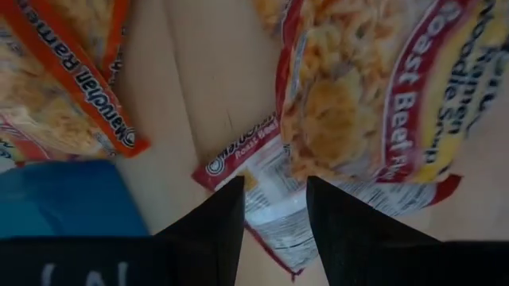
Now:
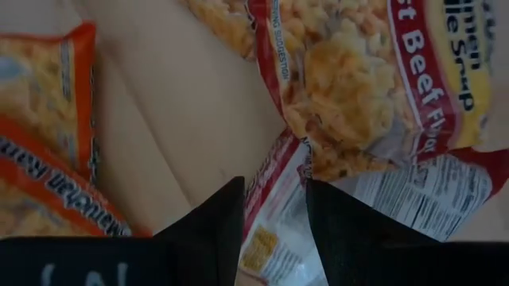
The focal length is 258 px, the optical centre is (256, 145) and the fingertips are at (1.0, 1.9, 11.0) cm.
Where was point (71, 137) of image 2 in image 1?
[102, 38]
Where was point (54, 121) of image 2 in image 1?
[90, 17]
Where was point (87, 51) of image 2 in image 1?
out of view
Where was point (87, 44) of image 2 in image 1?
out of view
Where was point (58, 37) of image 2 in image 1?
out of view
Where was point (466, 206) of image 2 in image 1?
[406, 207]
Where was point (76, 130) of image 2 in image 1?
[107, 33]
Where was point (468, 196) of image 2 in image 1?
[411, 200]
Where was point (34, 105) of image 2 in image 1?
out of view
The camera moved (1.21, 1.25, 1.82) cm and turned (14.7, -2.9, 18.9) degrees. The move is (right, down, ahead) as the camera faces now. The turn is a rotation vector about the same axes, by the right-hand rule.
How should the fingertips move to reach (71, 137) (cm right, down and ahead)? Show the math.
Same point in image 1: (102, 38)
Lens distortion: small
With the camera's turn undone = (102, 38) rotated by (-14.7, 2.9, -18.9) degrees = (111, 159)
Parallax in x = 111 - 71 = 40 px
Pixels from centre = 111 - 256 = -145 px
Depth = (focal length * move right - pixels from centre * move ahead) / parallax = (258 * 1.21 - (-145) * 1.82) / 40 = (312.18 - (-263.9)) / 40 = 576.08 / 40 = 14.4 cm
Right of the camera = (x - centre x) * depth / focal length = (71 - 256) * 14.4 / 258 = -10.3 cm
Down from the camera = (y - centre y) * depth / focal length = (137 - 145) * 14.4 / 258 = -0.4 cm
From the fingertips = (right, down, depth) - fingertips = (-10.3, -0.4, 14.4) - (1.0, 1.9, 11.0) = (-11.3, -2.3, 3.4) cm
Between the fingers? no
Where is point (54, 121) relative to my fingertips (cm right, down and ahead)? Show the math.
Same point in image 1: (90, 17)
Lens distortion: small
With the camera's turn undone = (90, 17) rotated by (-14.7, 2.9, -18.9) degrees = (98, 144)
Parallax in x = 98 - 54 = 44 px
Pixels from centre = 98 - 256 = -158 px
Depth = (focal length * move right - pixels from centre * move ahead) / parallax = (258 * 1.21 - (-158) * 1.82) / 44 = (312.18 - (-287.56)) / 44 = 599.74 / 44 = 13.6 cm
Right of the camera ≈ -10.8 cm
Down from the camera ≈ -1.3 cm
From the fingertips = (right, down, depth) - fingertips = (-10.8, -1.3, 13.6) - (1.0, 1.9, 11.0) = (-11.8, -3.2, 2.6) cm
Between the fingers? no
